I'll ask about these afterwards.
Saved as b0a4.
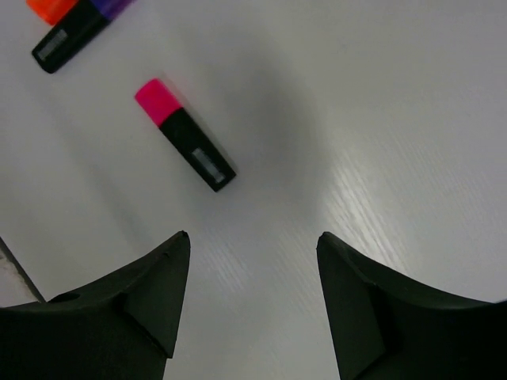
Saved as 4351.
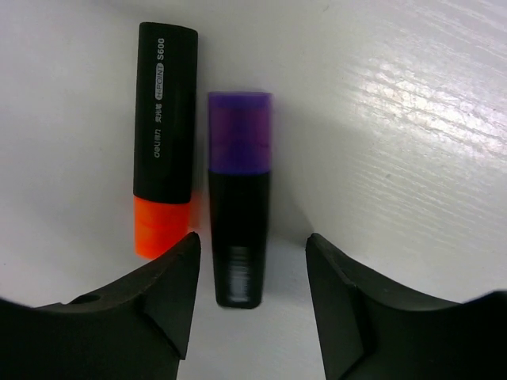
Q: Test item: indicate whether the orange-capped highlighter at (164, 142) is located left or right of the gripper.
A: left
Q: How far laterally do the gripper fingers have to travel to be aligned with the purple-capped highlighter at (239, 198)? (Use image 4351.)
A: left: 0.5 centimetres
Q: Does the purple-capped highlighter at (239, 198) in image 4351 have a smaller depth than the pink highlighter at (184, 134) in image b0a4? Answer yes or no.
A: yes
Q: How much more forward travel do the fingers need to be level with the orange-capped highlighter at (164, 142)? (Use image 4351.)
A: 2.0 centimetres
